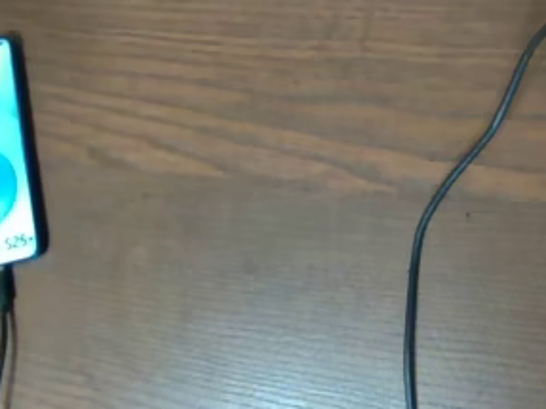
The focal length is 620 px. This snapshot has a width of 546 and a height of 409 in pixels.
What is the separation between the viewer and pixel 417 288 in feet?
1.16

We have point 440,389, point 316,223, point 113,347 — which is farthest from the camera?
point 113,347

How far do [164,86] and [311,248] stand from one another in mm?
146

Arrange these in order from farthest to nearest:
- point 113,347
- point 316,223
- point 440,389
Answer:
point 113,347 > point 316,223 > point 440,389

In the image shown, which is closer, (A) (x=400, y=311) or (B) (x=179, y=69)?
(A) (x=400, y=311)

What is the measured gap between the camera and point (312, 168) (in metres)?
0.38

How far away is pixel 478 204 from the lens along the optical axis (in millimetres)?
350

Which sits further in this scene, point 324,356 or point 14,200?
point 14,200

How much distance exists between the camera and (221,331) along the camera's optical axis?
0.39m

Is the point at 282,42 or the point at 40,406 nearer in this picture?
the point at 282,42

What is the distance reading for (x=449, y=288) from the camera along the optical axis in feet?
1.15

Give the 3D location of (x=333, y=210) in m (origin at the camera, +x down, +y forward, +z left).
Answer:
(0.004, 0.374, -0.038)

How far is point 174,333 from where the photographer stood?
0.40 m

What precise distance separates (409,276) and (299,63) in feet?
0.49

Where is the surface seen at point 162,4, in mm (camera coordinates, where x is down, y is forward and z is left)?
(-132, 422, 73)

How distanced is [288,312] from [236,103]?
0.14 metres

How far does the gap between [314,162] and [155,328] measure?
0.15m

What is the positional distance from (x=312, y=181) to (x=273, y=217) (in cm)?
3.3

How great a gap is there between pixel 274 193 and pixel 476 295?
0.445ft

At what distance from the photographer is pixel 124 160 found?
41.9 centimetres

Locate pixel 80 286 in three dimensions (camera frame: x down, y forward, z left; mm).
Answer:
(55, 420, 128)

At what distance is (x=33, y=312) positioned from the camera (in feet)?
1.41

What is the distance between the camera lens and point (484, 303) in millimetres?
343
